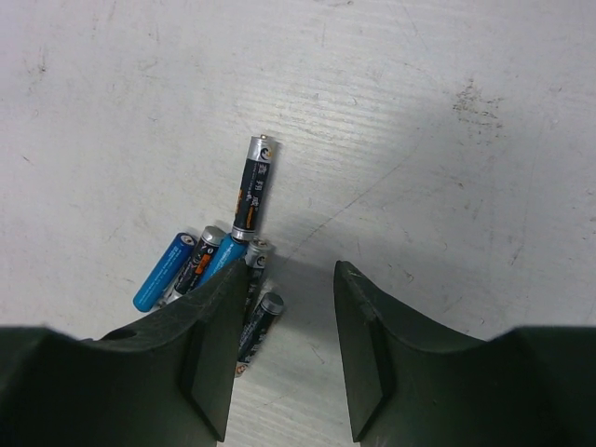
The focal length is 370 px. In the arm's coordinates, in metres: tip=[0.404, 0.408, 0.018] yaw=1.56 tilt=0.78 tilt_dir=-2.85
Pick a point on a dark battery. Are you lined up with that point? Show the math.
Dark battery: pixel (257, 251)
Spot straight below the gripper: (293, 264)
Gap right in the image ≈ -0.014 m
Gap up in the image ≈ 0.006 m
Image right, in the arm's axes = (cos(yaw), sin(yaw)) = (cos(1.56), sin(1.56)) = (0.011, 1.000)
Image up, in the arm's axes = (-sin(yaw), cos(yaw)) = (-1.000, 0.011)
Move = gap right × image right + gap up × image up = -0.014 × (0.011, 1.000) + 0.006 × (-1.000, 0.011) = (-0.006, -0.014) m
New position = tip + move = (0.404, 0.408) + (-0.006, -0.014) = (0.398, 0.394) m
Distance to move = √((-0.006)² + (-0.014)²) = 0.015 m
Lined up (within 0.02 m)? 0.015 < 0.02, so yes
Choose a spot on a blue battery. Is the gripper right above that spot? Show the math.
Blue battery: pixel (177, 255)
Spot straight below the gripper: (293, 264)
Gap right in the image ≈ -0.050 m
Gap up in the image ≈ 0.002 m
Image right, in the arm's axes = (cos(yaw), sin(yaw)) = (cos(1.56), sin(1.56)) = (0.011, 1.000)
Image up, in the arm's axes = (-sin(yaw), cos(yaw)) = (-1.000, 0.011)
Move = gap right × image right + gap up × image up = -0.050 × (0.011, 1.000) + 0.002 × (-1.000, 0.011) = (-0.003, -0.050) m
New position = tip + move = (0.404, 0.408) + (-0.003, -0.050) = (0.401, 0.358) m
Distance to move = √((-0.003)² + (-0.050)²) = 0.050 m
Lined up (within 0.02 m)? 0.050 ≥ 0.02, so no
